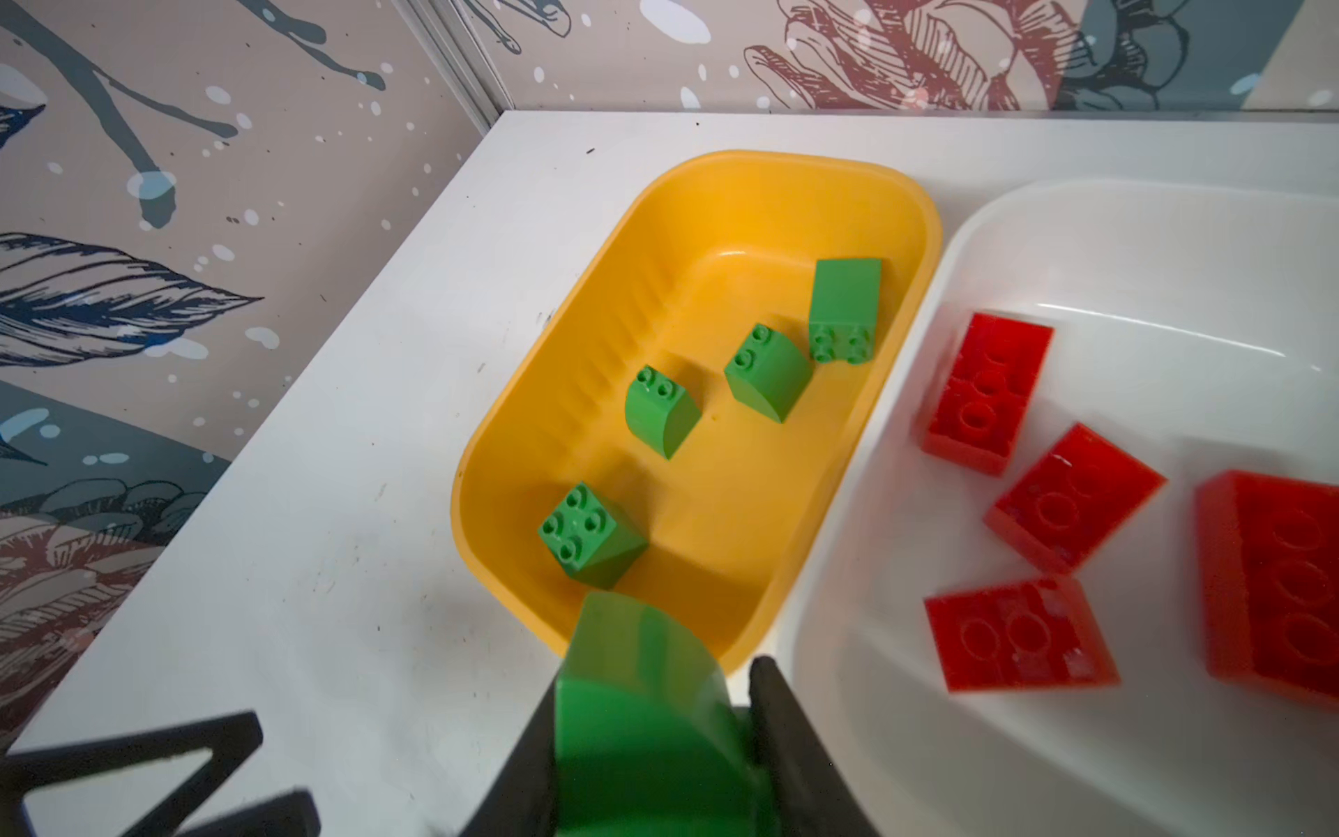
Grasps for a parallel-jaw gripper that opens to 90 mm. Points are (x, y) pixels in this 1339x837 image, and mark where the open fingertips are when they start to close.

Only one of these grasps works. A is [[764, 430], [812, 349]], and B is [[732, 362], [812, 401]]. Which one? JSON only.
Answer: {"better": "B", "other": "blocked"}

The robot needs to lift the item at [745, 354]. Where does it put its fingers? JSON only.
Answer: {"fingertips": [[718, 351], [828, 416]]}

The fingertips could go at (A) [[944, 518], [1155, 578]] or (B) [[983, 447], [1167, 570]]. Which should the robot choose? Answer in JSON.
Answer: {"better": "A", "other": "blocked"}

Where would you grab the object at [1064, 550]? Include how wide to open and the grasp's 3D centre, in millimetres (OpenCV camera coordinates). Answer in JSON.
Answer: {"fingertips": [[960, 506], [1117, 607]], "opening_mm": 56, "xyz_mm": [143, 52, 184]}

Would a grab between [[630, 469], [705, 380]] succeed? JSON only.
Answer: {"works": true}

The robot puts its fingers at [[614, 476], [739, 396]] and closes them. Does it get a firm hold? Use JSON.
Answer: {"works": false, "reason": "blocked"}

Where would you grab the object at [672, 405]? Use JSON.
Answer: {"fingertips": [[629, 461], [699, 381]]}

